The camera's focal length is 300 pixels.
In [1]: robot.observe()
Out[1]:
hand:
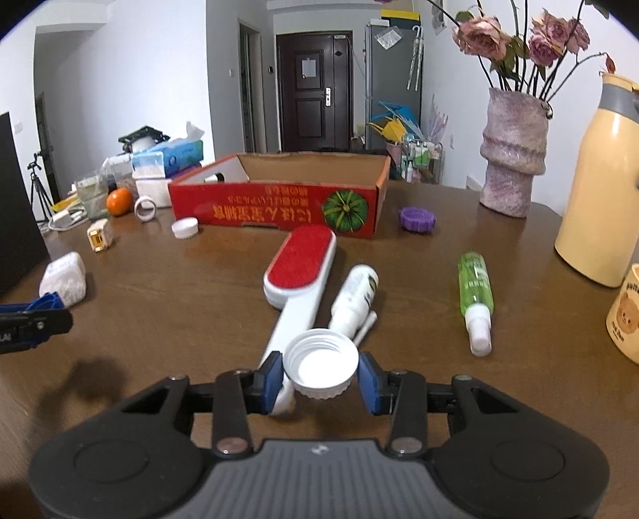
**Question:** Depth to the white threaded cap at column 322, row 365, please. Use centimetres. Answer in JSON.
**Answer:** {"answer_cm": 14.2}

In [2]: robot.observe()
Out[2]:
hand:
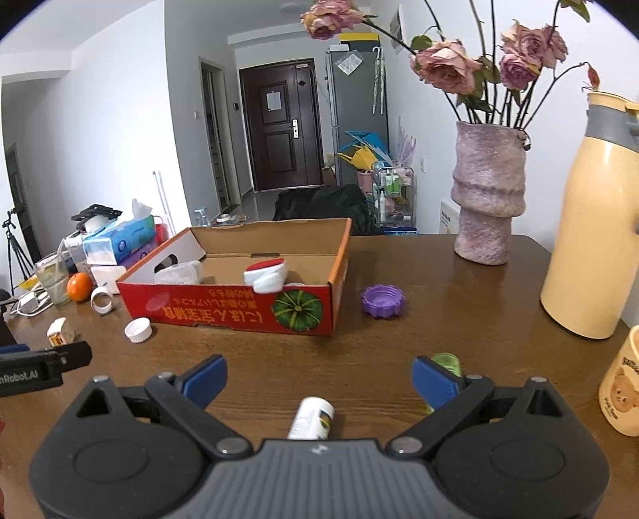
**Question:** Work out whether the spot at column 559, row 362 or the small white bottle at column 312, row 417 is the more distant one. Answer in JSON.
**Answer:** {"answer": "spot at column 559, row 362"}

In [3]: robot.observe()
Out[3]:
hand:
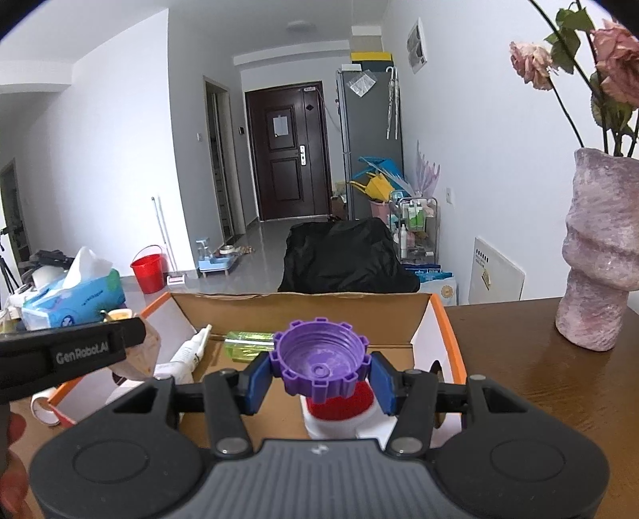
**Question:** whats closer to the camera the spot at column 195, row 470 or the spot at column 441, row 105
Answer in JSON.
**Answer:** {"answer": "spot at column 195, row 470"}

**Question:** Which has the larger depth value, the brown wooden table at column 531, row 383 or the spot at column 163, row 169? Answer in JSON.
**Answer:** {"answer": "spot at column 163, row 169"}

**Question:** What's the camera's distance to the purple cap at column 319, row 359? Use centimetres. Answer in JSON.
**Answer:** {"answer_cm": 14.7}

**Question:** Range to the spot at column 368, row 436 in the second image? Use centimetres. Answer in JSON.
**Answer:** {"answer_cm": 22.8}

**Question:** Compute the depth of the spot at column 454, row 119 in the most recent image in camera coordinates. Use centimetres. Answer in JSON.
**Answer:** {"answer_cm": 122.3}

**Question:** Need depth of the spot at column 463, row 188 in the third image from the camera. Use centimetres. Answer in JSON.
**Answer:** {"answer_cm": 129.0}

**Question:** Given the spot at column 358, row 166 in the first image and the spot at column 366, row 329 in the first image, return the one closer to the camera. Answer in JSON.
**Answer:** {"answer": "spot at column 366, row 329 in the first image"}

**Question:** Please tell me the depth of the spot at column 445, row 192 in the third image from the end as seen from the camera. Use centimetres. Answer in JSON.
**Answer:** {"answer_cm": 56.9}

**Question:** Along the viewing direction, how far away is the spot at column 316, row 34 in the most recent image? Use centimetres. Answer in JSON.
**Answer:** {"answer_cm": 284.6}

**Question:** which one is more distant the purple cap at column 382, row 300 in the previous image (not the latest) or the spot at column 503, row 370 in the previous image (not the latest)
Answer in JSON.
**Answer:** {"answer": "purple cap at column 382, row 300 in the previous image (not the latest)"}

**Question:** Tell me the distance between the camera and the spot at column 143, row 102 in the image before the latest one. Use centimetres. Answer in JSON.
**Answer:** {"answer_cm": 201.1}

